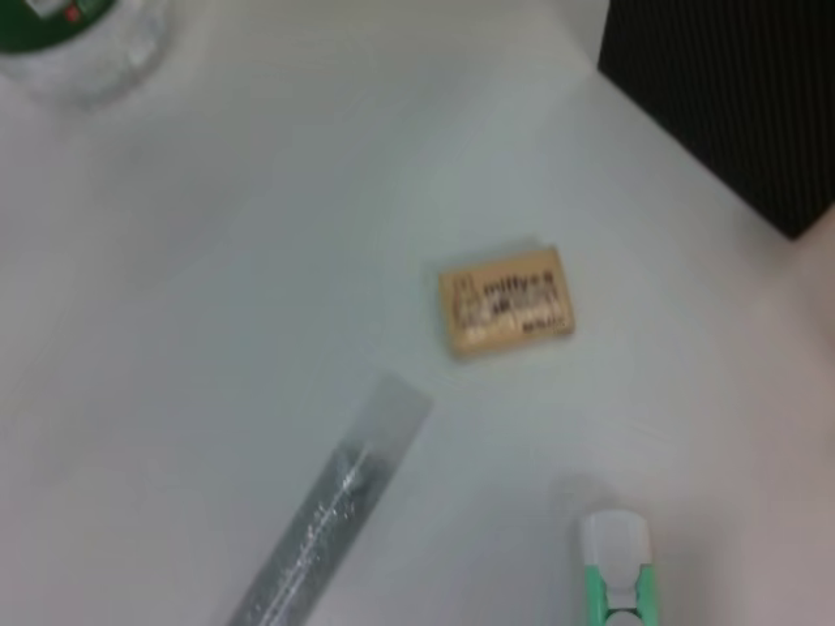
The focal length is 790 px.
Does the eraser located at (505, 303) span more than 1 centimetre in width?
(a) No (b) Yes
Answer:
b
The bottle located at (73, 51): which way does the eraser located at (505, 303) have to move to get there, right or left?
(a) right (b) left
Answer:
b
Ignoring horizontal offset, is the eraser located at (505, 303) down or up from the bottle located at (73, 51) in the frame?
(a) down (b) up
Answer:
a
